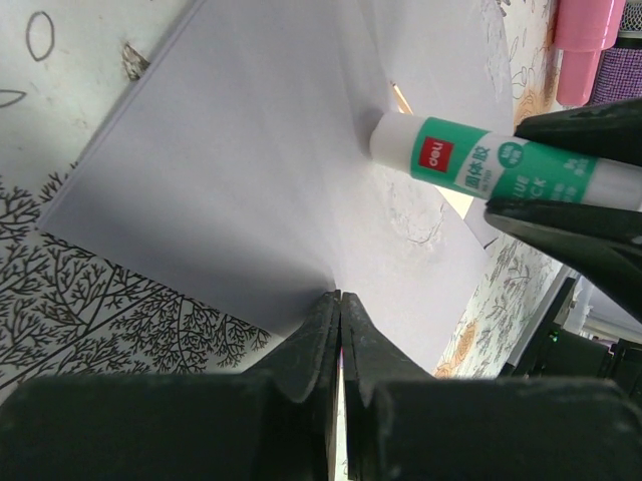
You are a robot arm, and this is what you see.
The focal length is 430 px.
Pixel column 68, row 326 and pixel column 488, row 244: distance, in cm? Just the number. 23
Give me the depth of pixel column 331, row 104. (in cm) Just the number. 12
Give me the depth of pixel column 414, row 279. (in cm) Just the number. 20
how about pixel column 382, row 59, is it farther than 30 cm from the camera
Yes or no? No.
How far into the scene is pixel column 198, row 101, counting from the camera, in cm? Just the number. 10
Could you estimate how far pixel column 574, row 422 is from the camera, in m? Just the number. 0.03
